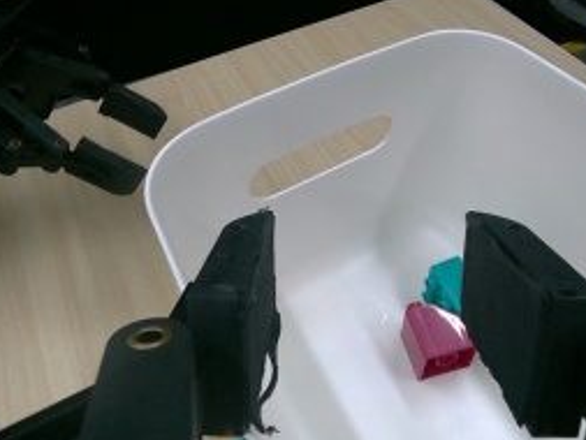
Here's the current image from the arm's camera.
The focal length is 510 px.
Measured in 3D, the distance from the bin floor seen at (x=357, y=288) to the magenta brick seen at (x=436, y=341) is 0.070 m.
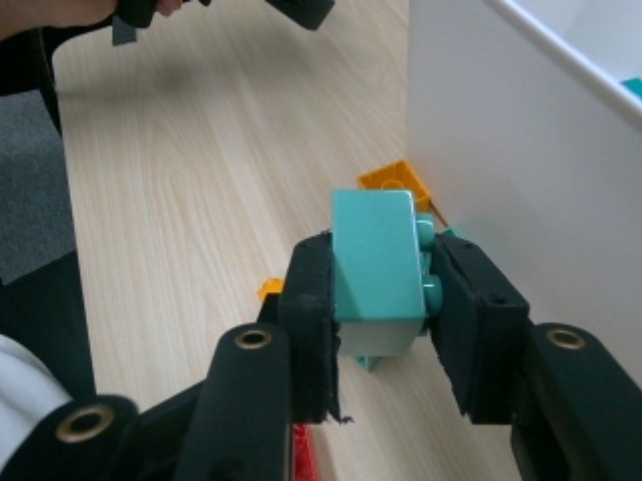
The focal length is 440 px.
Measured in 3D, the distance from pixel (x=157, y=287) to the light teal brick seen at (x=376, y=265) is 0.196 m.
